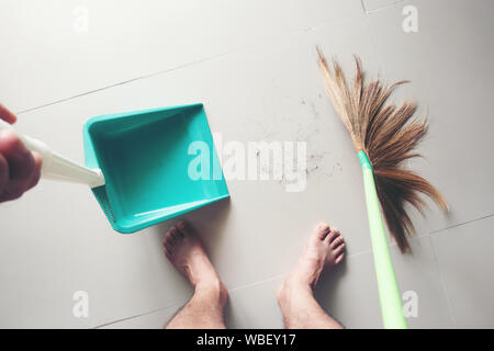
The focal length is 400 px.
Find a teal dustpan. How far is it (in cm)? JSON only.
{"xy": [150, 165], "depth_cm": 84.2}
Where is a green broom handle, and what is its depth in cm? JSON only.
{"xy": [382, 253], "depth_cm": 68.4}
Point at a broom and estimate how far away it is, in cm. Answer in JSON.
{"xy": [383, 168], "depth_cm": 84.2}
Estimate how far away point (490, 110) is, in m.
0.88
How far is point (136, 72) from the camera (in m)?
0.89
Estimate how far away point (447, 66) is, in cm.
88.1
